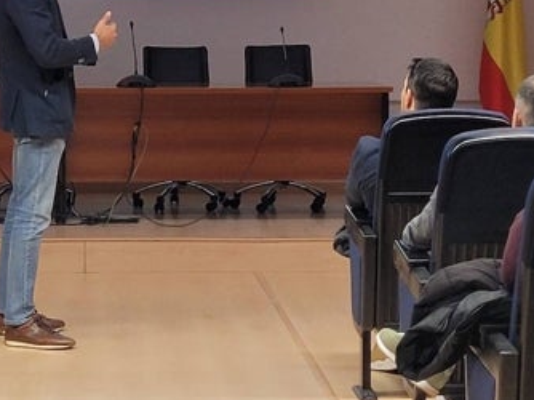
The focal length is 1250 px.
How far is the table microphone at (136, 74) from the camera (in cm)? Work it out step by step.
Opposite edges: (130, 20), (151, 87)
Real size across the line of sight ≈ 40.6 cm
Size in the image = sqrt((151 - 130)^2 + (87 - 20)^2) = 70 px
Depth = focal length * real size / size in the image = 1250 * 40.6 / 70 = 725.0 cm
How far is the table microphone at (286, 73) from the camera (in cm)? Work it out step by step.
Opposite edges: (283, 26), (275, 86)
Real size across the line of sight ≈ 35.8 cm
Size in the image = sqrt((283 - 275)^2 + (86 - 26)^2) = 61 px
Depth = focal length * real size / size in the image = 1250 * 35.8 / 61 = 733.6 cm
